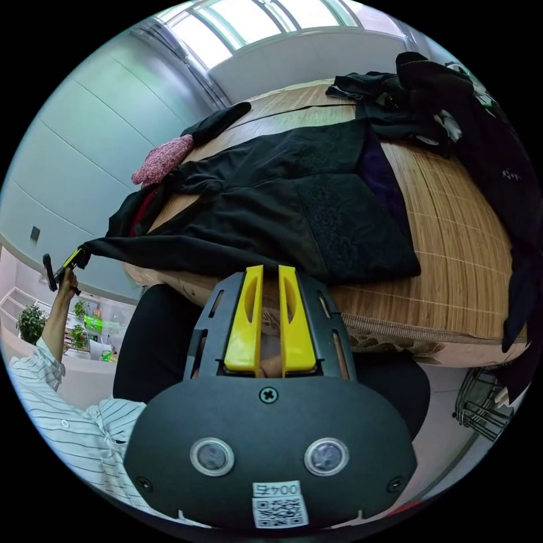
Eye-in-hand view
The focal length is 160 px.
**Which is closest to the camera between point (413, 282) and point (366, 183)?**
Between point (413, 282) and point (366, 183), the one that comes first in depth is point (413, 282).

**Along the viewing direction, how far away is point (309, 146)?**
Point (309, 146) appears at a camera distance of 0.281 m.

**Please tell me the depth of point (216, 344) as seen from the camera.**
The camera sees point (216, 344) at a depth of 0.066 m.

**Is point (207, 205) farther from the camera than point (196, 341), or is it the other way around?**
Ranking point (207, 205) and point (196, 341) by depth, the farther comes out as point (207, 205).

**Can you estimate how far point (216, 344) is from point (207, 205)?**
Point (216, 344) lies at a distance from point (207, 205) of about 0.363 m.

